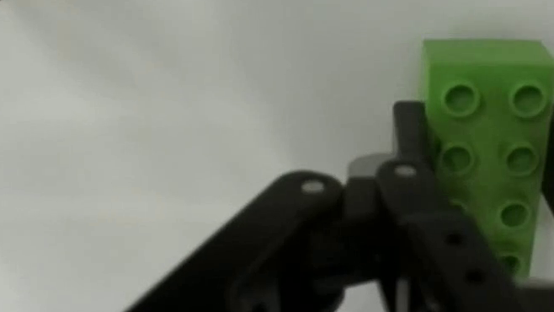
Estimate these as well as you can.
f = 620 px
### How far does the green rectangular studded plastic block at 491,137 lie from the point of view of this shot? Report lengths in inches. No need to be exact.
6 inches

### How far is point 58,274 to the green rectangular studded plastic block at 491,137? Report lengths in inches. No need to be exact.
6 inches

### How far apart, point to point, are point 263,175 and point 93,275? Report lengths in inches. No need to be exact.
3 inches

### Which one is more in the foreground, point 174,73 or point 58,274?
Point 174,73

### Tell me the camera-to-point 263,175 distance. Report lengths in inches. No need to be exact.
8 inches

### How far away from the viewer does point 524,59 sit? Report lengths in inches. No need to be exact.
6 inches

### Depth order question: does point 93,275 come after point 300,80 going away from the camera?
Yes

